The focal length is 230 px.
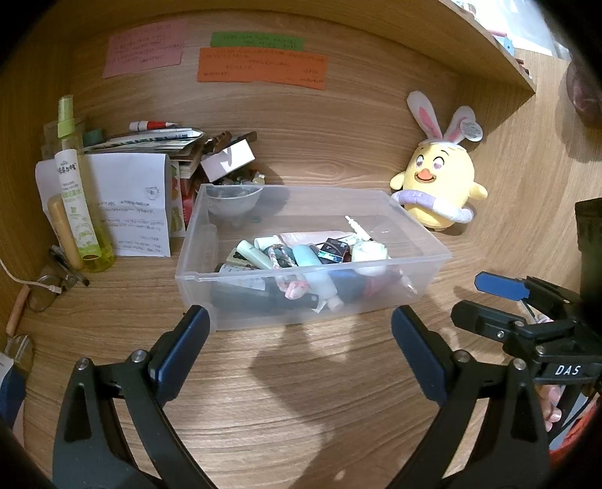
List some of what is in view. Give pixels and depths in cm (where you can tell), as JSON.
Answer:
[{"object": "wooden desk", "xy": [320, 395], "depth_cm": 15.6}, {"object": "folded paper sheet", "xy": [132, 203], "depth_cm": 21.5}, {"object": "small clear bowl", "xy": [235, 201]}, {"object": "small white box", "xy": [228, 160], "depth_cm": 29.8}, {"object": "clear plastic bin", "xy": [211, 241]}, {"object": "green spray bottle", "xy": [73, 184]}]

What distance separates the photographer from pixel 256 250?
236 mm

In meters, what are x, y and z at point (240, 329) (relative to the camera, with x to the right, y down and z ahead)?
(-0.056, 0.080, 0.199)

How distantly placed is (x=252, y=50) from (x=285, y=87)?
0.287 feet

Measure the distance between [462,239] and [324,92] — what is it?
402 millimetres

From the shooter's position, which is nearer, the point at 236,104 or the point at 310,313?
the point at 310,313

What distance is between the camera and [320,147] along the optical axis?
397 mm

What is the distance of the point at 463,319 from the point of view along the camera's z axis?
116mm

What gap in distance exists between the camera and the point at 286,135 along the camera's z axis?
368 mm

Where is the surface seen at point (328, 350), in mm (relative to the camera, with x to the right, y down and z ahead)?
(25, 96, 193)

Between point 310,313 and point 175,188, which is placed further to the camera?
point 175,188

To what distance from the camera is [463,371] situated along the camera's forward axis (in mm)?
55

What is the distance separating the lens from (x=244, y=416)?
0.435ft

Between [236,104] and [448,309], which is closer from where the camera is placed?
[448,309]

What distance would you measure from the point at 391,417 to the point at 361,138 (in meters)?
0.439

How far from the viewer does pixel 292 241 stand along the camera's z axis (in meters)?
0.296

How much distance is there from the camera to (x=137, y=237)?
0.242 m

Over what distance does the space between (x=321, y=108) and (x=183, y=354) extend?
403 mm
